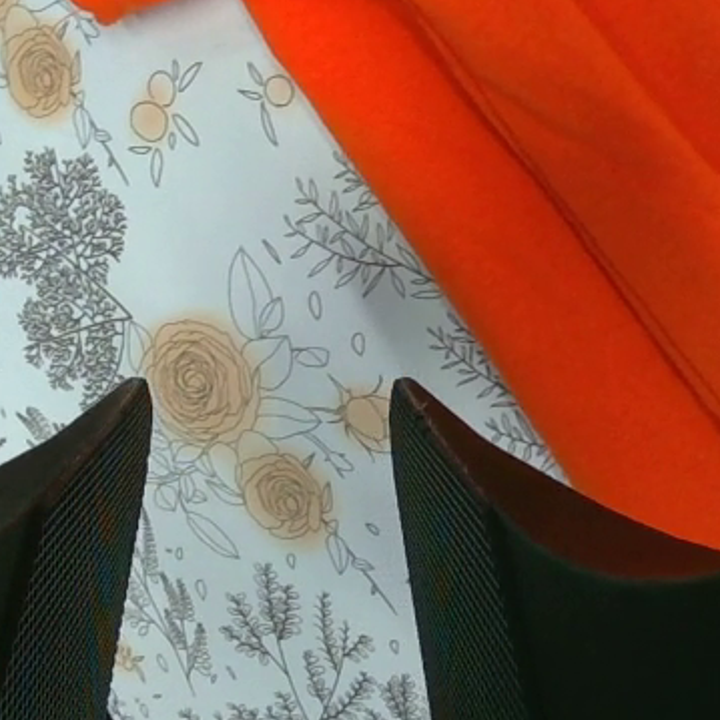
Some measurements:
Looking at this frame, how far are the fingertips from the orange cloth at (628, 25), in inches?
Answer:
4.2
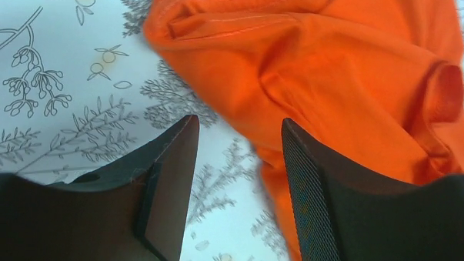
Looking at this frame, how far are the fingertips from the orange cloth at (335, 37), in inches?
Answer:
3.9
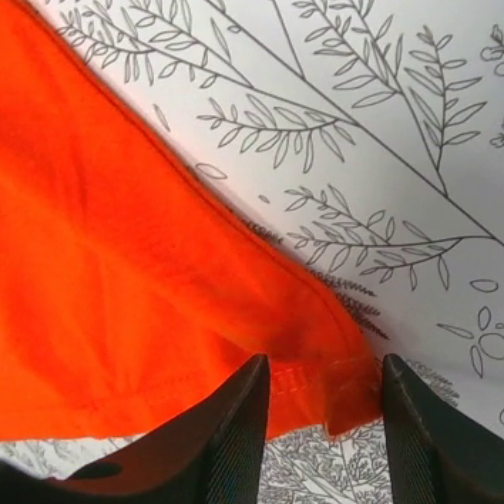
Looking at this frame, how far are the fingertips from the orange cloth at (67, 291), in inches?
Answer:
4.3
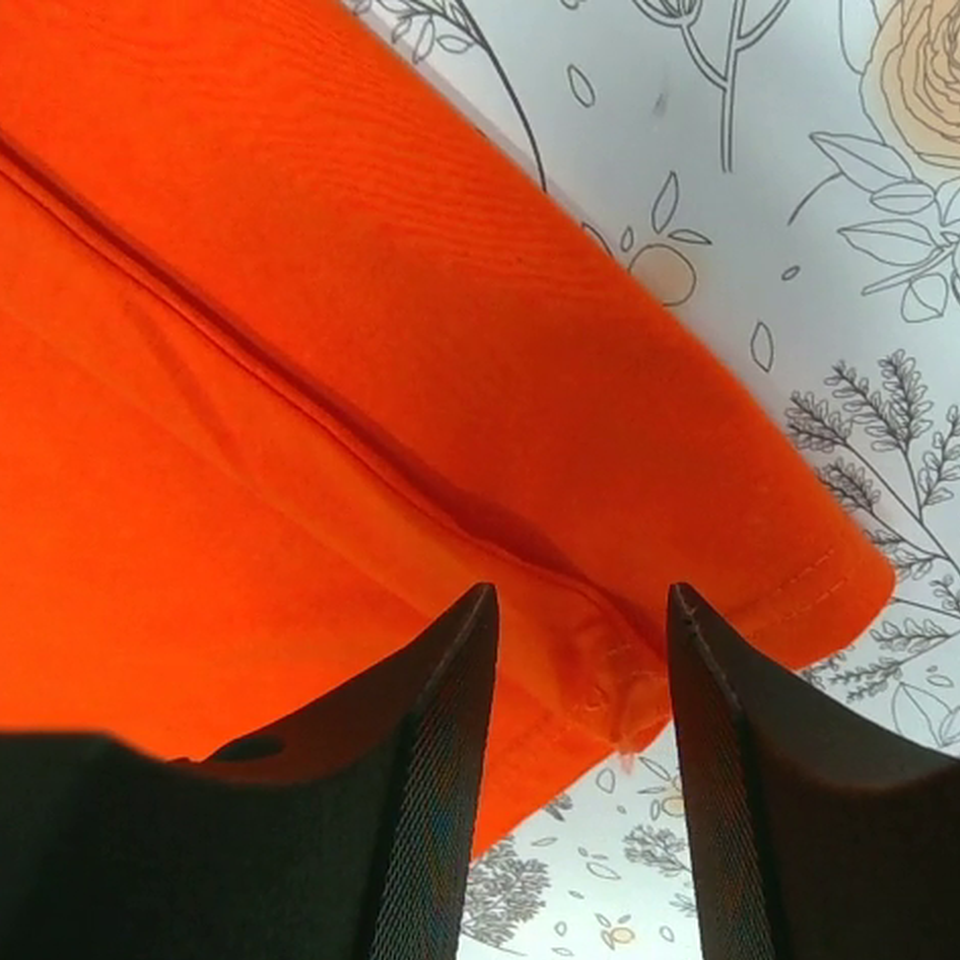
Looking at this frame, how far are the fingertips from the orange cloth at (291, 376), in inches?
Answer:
2.9
